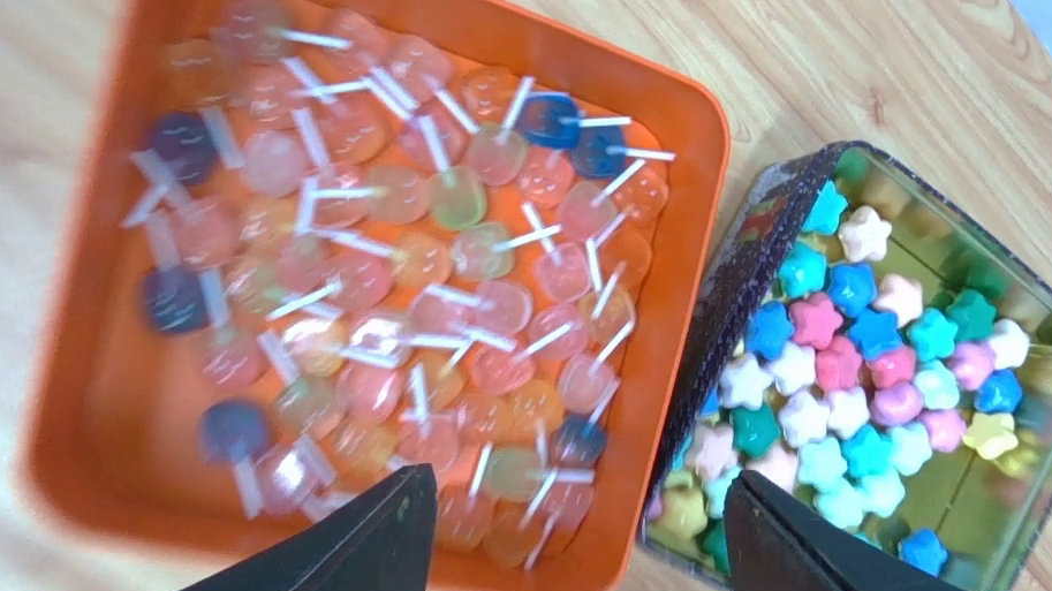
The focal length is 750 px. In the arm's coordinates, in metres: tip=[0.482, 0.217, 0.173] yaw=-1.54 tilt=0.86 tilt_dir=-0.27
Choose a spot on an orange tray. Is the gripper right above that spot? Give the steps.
Orange tray: at (95, 414)
Where the gripper would land: (461, 414)
Error right in the picture ≈ -0.123 m
Error up in the picture ≈ 0.005 m
Picture right, in the arm's axes = (cos(yaw), sin(yaw)) = (cos(-1.54), sin(-1.54)) = (0.031, -1.000)
Picture up, in the arm's axes = (-sin(yaw), cos(yaw)) = (1.000, 0.031)
Move = error right × picture right + error up × picture up = -0.123 × (0.031, -1.000) + 0.005 × (1.000, 0.031) = (0.001, 0.123) m
Target = tip + move = (0.482, 0.217) + (0.001, 0.123) = (0.483, 0.340) m
Length of the move = √(0.001² + 0.123²) = 0.123 m
Lined up (within 0.02 m)? 0.123 ≥ 0.02, so no
